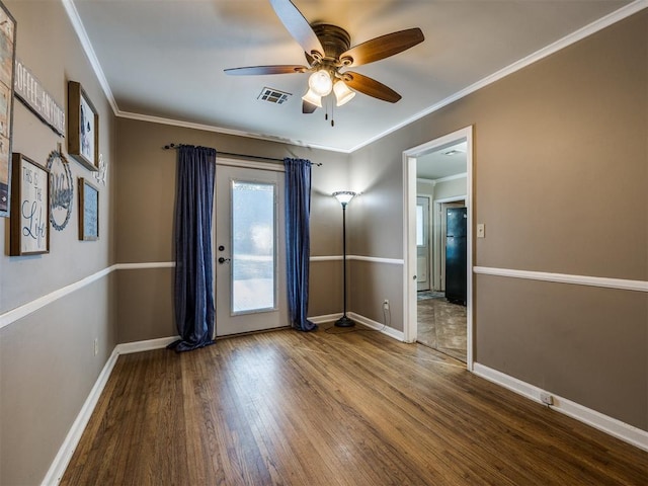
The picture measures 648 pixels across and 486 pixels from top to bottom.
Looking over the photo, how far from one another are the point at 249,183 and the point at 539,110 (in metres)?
2.94

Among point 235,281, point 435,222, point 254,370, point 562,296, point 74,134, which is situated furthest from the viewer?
point 435,222

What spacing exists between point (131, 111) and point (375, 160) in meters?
2.80

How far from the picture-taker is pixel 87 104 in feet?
6.46

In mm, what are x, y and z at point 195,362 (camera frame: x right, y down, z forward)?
(-1228, 1151, 2840)

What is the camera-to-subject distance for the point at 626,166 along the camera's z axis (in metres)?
1.75

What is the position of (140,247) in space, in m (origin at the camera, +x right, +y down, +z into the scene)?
(-1.96, 0.05, 3.16)

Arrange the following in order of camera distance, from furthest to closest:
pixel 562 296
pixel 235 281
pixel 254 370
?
pixel 235 281
pixel 254 370
pixel 562 296

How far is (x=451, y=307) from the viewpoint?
5199mm

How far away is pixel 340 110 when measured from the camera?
3031 millimetres

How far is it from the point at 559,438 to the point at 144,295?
12.0 ft

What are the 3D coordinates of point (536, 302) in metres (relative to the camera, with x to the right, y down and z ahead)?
(1.56, 0.44, 2.18)

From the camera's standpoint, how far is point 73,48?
177 cm

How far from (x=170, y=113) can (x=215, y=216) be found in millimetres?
1156

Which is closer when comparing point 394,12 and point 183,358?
point 394,12

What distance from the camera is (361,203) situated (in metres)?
4.14

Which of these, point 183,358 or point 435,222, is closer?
point 183,358

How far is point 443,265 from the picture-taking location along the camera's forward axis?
22.2 feet

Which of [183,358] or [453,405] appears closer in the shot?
[453,405]

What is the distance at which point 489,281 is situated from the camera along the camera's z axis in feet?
8.15

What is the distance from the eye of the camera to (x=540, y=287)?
84.7 inches

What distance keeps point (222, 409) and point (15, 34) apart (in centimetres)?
219

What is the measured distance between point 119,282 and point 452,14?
3627mm
